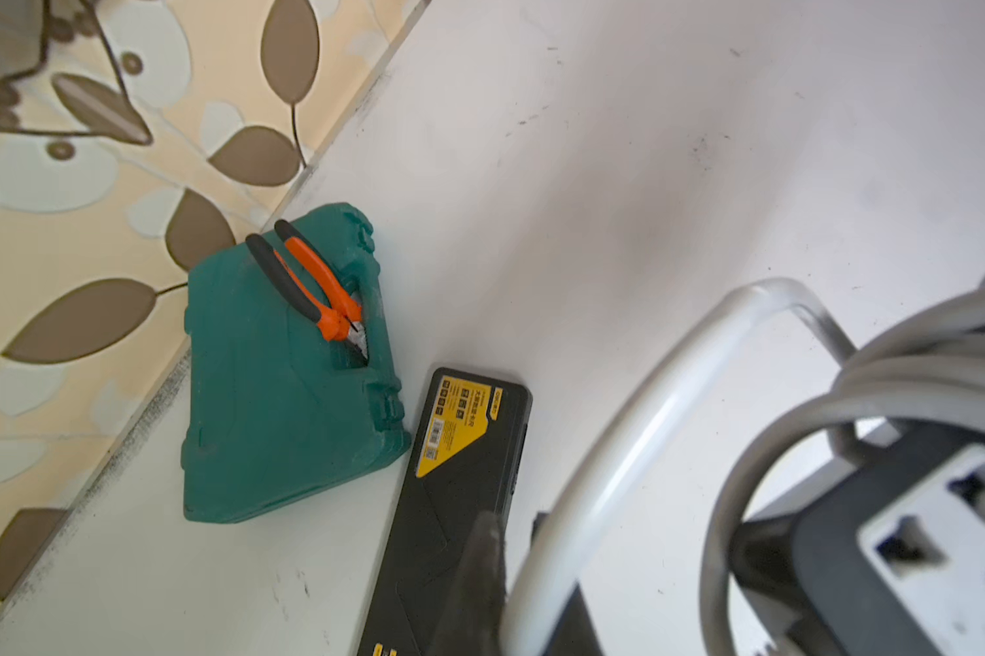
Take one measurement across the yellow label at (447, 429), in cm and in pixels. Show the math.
Actual size ≈ 4.4 cm
Edges: (428, 424), (477, 438)
Size in pixels = √((477 - 428)² + (438 - 424)²) = 51 px
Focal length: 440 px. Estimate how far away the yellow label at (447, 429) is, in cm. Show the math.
Distance from the camera = focal length · actual size / size in pixels = 440 · 4.4 / 51 = 38.0 cm
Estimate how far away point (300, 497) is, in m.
0.367
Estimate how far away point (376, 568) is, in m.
0.366
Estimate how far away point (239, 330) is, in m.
0.407
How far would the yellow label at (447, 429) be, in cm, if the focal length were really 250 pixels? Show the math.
Distance from the camera = focal length · actual size / size in pixels = 250 · 4.4 / 51 = 21.6 cm
